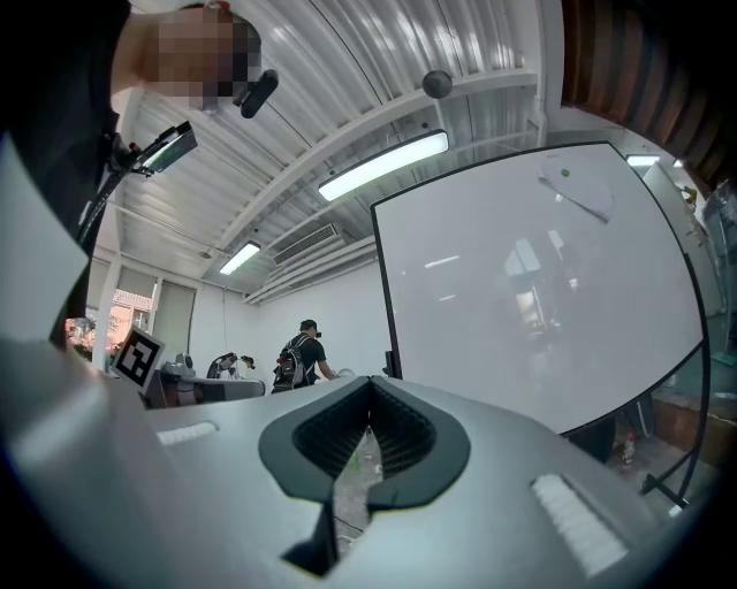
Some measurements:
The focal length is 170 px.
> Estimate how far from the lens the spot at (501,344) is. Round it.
It's roughly 36 centimeters from the lens.
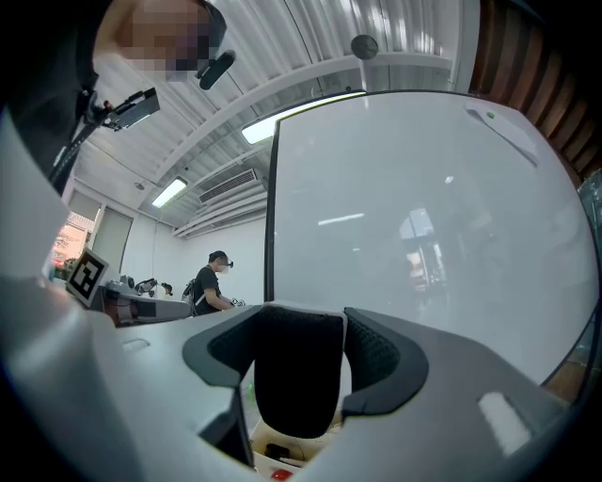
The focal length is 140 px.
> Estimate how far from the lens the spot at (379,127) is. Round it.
It's roughly 26 centimeters from the lens.
